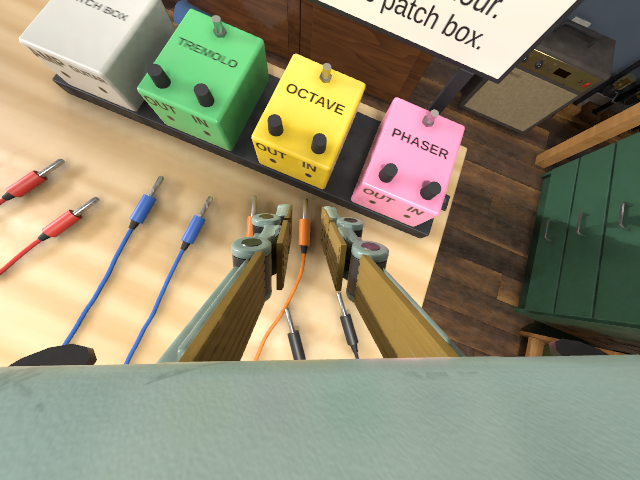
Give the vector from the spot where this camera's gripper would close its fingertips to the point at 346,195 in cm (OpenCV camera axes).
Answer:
(4.5, -4.9, 9.5)

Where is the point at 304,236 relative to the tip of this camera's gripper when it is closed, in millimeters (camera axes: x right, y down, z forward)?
(-8, 4, 89)

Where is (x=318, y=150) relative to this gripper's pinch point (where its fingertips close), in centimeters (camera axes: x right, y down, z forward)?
(1.0, -8.2, 3.4)

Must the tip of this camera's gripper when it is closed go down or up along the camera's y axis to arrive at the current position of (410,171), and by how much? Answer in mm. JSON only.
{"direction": "up", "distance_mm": 65}

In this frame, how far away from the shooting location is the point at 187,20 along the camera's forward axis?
25.1 centimetres

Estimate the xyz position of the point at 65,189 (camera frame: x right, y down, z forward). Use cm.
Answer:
(-31.3, -6.2, 28.3)

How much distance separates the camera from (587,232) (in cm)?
95.8

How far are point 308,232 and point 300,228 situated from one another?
1.1cm

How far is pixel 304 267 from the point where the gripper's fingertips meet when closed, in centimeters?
10.6

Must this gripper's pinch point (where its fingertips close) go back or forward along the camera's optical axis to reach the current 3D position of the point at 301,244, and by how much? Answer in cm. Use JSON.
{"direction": "forward", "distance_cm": 8.8}

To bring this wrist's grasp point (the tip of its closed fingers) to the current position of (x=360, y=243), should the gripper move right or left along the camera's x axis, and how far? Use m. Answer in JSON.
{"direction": "right", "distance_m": 0.035}

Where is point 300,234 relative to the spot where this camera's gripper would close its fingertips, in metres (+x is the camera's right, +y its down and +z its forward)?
(-0.014, 0.002, 0.091)

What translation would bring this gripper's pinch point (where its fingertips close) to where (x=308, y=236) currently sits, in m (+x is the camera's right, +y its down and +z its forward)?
(-0.003, 0.004, 0.091)

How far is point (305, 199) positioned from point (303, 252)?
70 mm

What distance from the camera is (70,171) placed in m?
0.287

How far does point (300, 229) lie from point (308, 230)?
0.034ft

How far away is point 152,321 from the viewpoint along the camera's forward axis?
0.267m

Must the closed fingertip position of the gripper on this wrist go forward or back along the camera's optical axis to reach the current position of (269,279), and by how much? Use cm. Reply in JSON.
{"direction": "back", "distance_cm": 7.1}

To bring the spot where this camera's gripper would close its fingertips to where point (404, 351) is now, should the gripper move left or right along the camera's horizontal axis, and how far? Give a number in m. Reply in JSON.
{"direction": "right", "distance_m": 0.042}

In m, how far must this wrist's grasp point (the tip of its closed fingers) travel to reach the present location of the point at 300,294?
0.119
